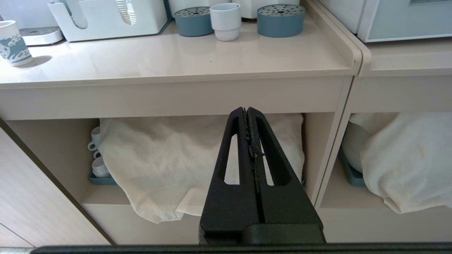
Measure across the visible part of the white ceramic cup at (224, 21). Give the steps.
Real span ≈ 7.0 cm
Opposite edges: (211, 23), (240, 20)
Span in the image = sqrt((240 - 211)^2 + (23 - 20)^2) = 29 px
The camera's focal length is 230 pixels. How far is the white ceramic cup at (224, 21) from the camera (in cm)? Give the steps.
Depth = focal length * real span / span in the image = 230 * 7.0 / 29 = 55.5 cm
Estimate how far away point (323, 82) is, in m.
0.44
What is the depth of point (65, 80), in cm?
47.3
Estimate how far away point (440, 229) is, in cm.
76.9
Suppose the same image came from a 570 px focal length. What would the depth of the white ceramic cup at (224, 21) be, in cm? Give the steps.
Depth = focal length * real span / span in the image = 570 * 7.0 / 29 = 137.6 cm
